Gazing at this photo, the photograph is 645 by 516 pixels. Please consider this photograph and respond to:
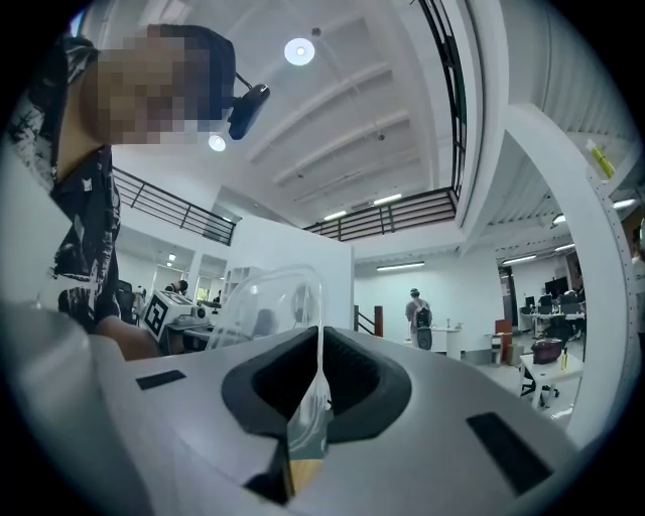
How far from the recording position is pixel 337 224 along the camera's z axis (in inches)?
186.79

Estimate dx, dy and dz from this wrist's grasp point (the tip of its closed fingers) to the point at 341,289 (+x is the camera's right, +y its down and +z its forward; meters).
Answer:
(0.249, 0.394, 1.864)

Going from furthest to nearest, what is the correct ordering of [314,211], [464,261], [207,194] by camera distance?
[314,211]
[207,194]
[464,261]

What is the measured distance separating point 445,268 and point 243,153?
8525 millimetres

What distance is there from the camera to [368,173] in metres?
6.113

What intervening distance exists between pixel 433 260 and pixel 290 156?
652.6cm

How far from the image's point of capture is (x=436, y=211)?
309.7 centimetres

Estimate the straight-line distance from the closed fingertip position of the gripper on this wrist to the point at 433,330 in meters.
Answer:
4.258

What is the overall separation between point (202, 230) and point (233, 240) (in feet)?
3.922

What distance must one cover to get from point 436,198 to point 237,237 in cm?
597.8

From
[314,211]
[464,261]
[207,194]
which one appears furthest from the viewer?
[314,211]

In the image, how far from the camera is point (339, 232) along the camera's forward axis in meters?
4.572

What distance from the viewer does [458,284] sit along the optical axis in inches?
129.70

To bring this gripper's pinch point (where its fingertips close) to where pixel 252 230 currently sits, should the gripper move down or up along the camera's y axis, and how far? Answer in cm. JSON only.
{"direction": "up", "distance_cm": 78.4}

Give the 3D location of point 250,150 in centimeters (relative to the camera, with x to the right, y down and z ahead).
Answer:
(-302.8, -441.3, 530.9)

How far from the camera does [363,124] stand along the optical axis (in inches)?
166.61

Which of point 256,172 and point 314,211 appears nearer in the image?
point 256,172

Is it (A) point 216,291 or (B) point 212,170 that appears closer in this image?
(B) point 212,170

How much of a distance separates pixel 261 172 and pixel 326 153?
3.272 meters

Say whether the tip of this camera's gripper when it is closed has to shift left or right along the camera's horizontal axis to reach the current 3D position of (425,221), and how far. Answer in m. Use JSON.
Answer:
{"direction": "right", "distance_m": 2.474}

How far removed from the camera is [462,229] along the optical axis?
2.515 metres

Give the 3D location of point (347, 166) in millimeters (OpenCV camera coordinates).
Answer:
(1041, -3793, 5922)

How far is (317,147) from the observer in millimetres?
5272

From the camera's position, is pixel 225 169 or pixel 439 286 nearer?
pixel 439 286

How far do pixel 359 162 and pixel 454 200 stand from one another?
13.435 feet

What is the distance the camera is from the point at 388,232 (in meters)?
3.694

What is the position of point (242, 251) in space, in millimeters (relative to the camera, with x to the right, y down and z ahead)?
(-2331, -127, 4134)
